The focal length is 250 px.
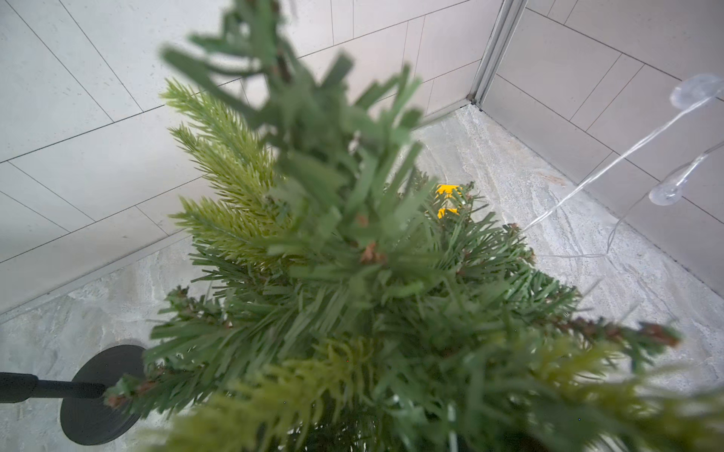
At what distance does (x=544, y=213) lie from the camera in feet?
1.542

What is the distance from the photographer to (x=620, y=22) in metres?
0.415

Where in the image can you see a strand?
[608,167]

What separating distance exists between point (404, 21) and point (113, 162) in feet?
1.634

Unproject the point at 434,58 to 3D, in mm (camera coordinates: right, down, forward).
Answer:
(166, -336, 506)

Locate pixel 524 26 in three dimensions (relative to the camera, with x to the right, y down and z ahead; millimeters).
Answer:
(363, -415, 529)

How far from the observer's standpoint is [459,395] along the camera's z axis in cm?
6.7

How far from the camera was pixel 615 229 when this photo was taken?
0.455m

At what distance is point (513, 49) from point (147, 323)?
0.874 meters

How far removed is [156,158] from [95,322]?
0.849 feet

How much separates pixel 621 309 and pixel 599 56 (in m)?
0.414

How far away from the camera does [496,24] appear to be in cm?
51.2

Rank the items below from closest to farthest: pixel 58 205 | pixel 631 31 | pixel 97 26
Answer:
pixel 97 26, pixel 58 205, pixel 631 31

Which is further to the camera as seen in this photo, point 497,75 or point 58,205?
point 497,75

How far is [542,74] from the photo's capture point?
0.537 metres

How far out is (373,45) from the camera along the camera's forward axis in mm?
431

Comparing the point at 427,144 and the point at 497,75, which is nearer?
the point at 427,144

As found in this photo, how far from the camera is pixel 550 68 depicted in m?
0.521
